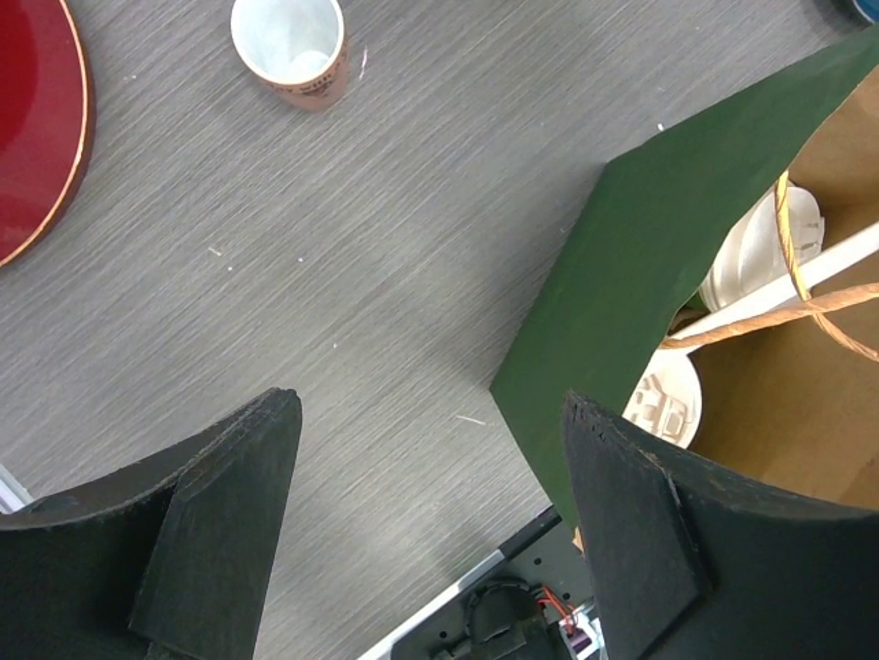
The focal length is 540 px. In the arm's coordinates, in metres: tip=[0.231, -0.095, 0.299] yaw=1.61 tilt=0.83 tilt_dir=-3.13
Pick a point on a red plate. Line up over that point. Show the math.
Red plate: pixel (47, 106)
Spot straight below the gripper: (423, 338)
Offset right in the picture ≈ -0.283 m
Offset up in the picture ≈ 0.177 m
Picture right, in the arm's axes = (cos(yaw), sin(yaw)) = (cos(1.61), sin(1.61)) = (-0.039, 0.999)
Picture up, in the arm's axes = (-sin(yaw), cos(yaw)) = (-0.999, -0.039)
Move = offset right * picture right + offset up * picture up = -0.283 * (-0.039, 0.999) + 0.177 * (-0.999, -0.039) = (-0.166, -0.290) m
Goal = tip + move = (0.231, -0.095) + (-0.166, -0.290) = (0.065, -0.385) m
Length of the move = sqrt((-0.166)^2 + (-0.290)^2) = 0.334 m
Lined up before moving (within 0.02 m)? 0.334 >= 0.02, so no
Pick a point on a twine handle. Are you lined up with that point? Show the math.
Twine handle: pixel (813, 308)
Spot straight below the gripper: (423, 338)
Offset right in the picture ≈ 0.105 m
Offset up in the picture ≈ 0.025 m
Picture right, in the arm's axes = (cos(yaw), sin(yaw)) = (cos(1.61), sin(1.61)) = (-0.039, 0.999)
Picture up, in the arm's axes = (-sin(yaw), cos(yaw)) = (-0.999, -0.039)
Move = offset right * picture right + offset up * picture up = 0.105 * (-0.039, 0.999) + 0.025 * (-0.999, -0.039) = (-0.029, 0.104) m
Goal = tip + move = (0.231, -0.095) + (-0.029, 0.104) = (0.202, 0.009) m
Length of the move = sqrt((-0.029)^2 + 0.104^2) = 0.108 m
Lined up (within 0.02 m)? 0.108 >= 0.02, so no
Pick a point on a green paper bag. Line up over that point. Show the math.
Green paper bag: pixel (789, 406)
Spot straight below the gripper: (423, 338)
Offset right in the picture ≈ 0.196 m
Offset up in the picture ≈ -0.028 m
Picture right, in the arm's axes = (cos(yaw), sin(yaw)) = (cos(1.61), sin(1.61)) = (-0.039, 0.999)
Picture up, in the arm's axes = (-sin(yaw), cos(yaw)) = (-0.999, -0.039)
Move = offset right * picture right + offset up * picture up = 0.196 * (-0.039, 0.999) + (-0.028) * (-0.999, -0.039) = (0.020, 0.197) m
Goal = tip + move = (0.231, -0.095) + (0.020, 0.197) = (0.251, 0.102) m
Length of the move = sqrt(0.020^2 + 0.197^2) = 0.198 m
Lined up before moving (within 0.02 m)? 0.198 >= 0.02, so no
